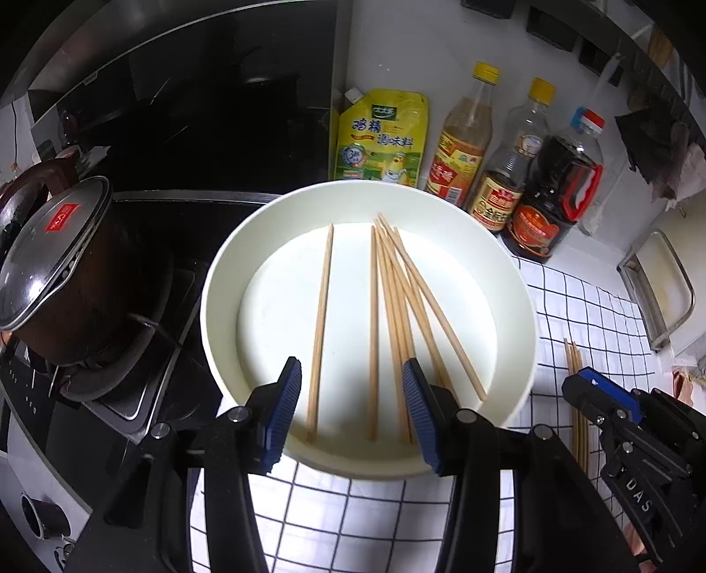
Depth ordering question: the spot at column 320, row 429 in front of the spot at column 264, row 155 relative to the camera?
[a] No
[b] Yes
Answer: b
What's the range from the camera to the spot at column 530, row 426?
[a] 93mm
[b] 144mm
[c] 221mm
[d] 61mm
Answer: c
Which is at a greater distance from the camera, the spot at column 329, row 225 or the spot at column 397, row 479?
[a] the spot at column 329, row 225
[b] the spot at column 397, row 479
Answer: a
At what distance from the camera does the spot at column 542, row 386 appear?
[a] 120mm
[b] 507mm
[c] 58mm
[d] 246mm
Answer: d
